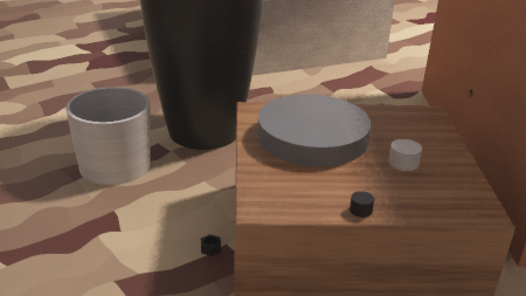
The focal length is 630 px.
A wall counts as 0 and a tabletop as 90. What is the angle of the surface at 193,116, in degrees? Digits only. 10
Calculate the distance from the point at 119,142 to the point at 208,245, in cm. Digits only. 8
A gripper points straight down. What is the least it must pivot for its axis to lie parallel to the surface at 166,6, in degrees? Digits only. 2
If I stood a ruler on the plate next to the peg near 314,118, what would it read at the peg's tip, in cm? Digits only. 1
